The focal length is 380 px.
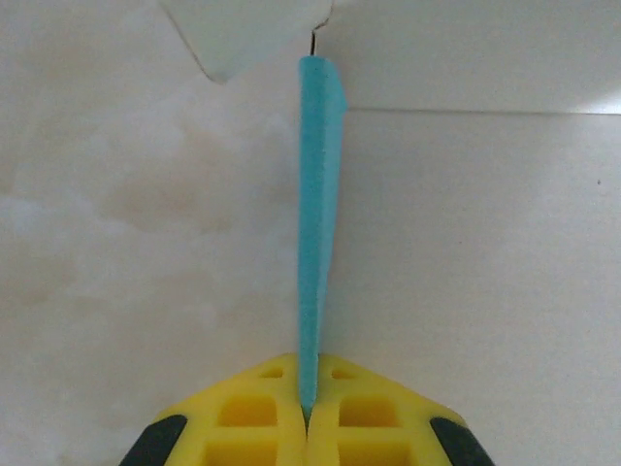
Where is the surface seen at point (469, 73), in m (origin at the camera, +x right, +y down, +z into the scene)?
(0.042, -0.042, 0.097)

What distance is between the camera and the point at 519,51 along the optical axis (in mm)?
97

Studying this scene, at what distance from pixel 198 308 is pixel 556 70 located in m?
0.110

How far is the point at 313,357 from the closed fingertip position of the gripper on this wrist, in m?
0.018

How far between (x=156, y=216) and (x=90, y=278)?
0.92 inches

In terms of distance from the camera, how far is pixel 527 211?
96 mm

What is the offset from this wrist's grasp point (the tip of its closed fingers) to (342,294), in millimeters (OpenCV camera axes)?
(9, -20, 2)

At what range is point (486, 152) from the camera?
9.7cm

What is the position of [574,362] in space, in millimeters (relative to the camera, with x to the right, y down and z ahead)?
(68, 32, 95)

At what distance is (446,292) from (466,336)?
12 millimetres

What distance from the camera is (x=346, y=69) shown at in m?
0.098

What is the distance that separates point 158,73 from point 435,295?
0.299 ft

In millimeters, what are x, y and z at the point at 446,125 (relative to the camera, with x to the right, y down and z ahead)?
(36, -28, 97)

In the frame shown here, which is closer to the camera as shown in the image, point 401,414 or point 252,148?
point 401,414

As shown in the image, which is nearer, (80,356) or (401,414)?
(401,414)

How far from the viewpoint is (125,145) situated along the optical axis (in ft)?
0.322

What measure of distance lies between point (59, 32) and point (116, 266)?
63 mm

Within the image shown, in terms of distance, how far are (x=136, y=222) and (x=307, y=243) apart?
4.9 cm

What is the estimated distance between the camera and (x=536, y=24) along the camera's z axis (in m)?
0.097

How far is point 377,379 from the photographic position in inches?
3.04

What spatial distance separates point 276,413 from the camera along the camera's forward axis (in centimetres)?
6.9

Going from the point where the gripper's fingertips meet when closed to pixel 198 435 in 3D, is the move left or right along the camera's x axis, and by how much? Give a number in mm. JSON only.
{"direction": "left", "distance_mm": 17}

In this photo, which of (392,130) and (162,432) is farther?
(392,130)

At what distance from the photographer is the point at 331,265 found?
3.79 inches

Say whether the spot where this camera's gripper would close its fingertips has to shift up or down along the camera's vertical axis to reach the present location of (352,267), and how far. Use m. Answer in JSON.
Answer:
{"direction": "up", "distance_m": 0.026}
